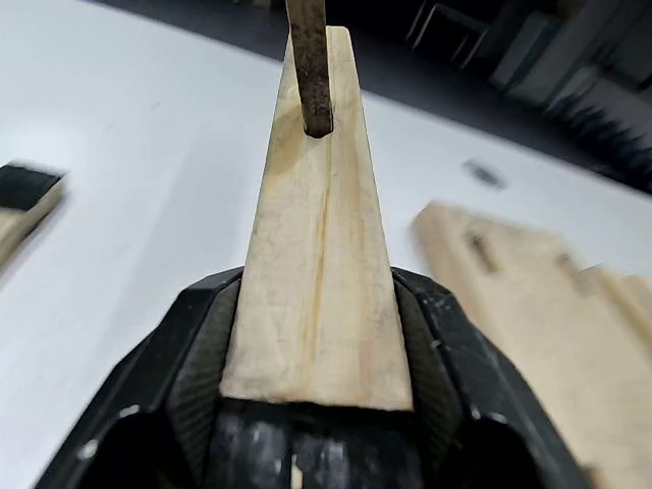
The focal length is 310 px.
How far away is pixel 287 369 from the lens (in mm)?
67

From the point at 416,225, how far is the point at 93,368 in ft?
0.787

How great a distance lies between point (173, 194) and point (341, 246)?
0.506ft

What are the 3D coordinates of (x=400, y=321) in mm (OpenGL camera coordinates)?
(18, -15, -75)

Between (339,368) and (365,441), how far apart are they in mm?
15

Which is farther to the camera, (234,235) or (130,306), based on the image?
(234,235)

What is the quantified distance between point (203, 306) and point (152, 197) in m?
0.153

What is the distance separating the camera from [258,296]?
0.253ft

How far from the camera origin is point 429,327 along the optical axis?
0.063 metres

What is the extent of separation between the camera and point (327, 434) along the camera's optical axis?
0.063 m

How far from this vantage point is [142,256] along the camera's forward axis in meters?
0.159

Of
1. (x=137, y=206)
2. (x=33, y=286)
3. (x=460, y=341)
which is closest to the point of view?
(x=460, y=341)

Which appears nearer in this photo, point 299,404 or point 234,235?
point 299,404

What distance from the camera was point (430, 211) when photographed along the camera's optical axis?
26.0 cm

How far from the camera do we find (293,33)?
0.090 meters

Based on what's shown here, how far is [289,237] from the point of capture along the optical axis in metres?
0.089

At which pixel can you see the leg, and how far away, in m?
[318,264], 0.083 m

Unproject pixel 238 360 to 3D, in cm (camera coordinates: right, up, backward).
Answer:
(-1.9, -2.2, -6.8)
